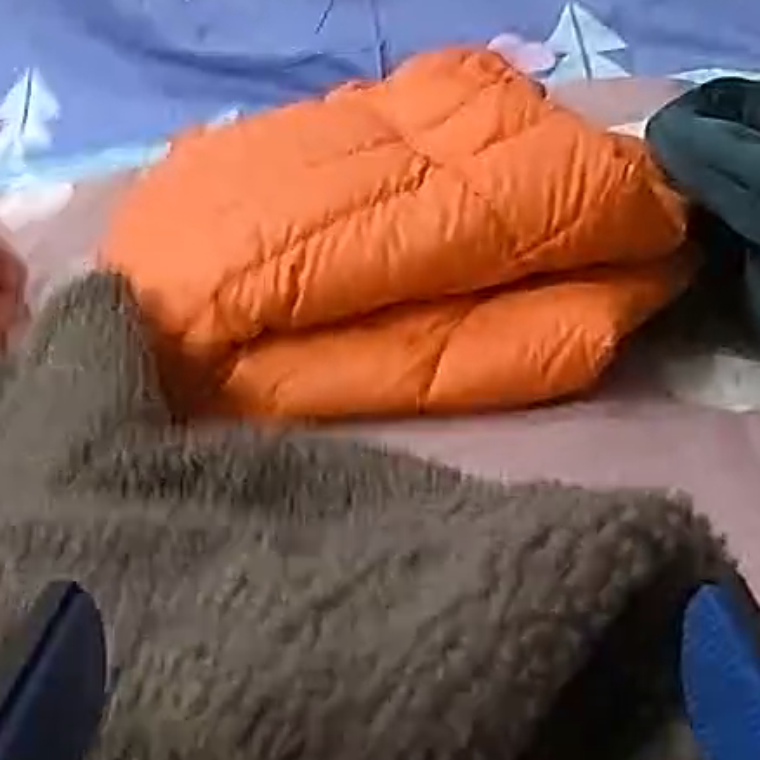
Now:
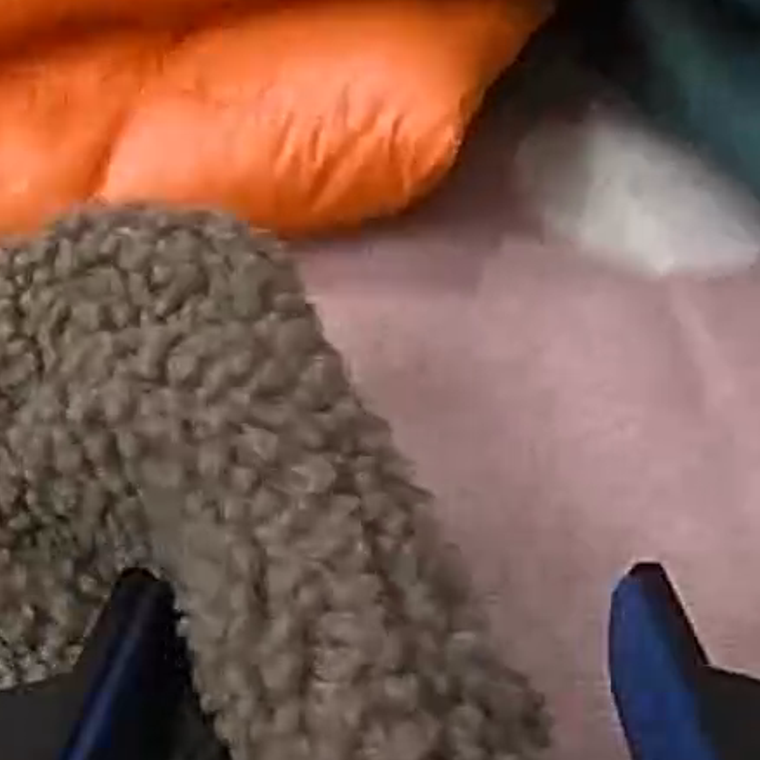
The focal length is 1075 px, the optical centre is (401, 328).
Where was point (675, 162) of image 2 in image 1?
[756, 360]
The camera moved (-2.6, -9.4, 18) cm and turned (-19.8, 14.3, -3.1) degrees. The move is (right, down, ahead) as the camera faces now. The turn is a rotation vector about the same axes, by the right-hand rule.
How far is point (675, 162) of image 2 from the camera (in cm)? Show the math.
Same point in image 1: (756, 360)
Lens distortion: too large to triangulate
Depth: about 26.3 cm
